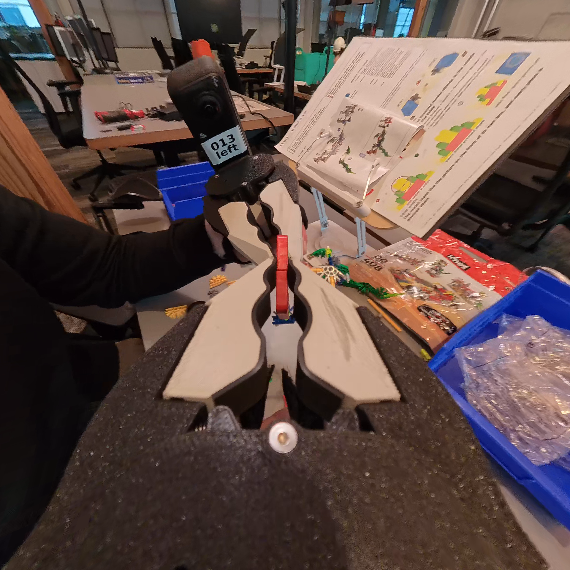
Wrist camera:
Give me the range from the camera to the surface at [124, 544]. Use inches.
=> 1.5 in.
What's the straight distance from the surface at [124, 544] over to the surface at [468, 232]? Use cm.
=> 234.1 cm.
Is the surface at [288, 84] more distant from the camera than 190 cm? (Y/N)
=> N.
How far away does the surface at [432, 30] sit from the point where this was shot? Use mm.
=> 4750 mm.
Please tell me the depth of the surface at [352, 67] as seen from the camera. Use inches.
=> 20.0 in.
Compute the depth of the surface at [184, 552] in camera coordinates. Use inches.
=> 1.5 in.
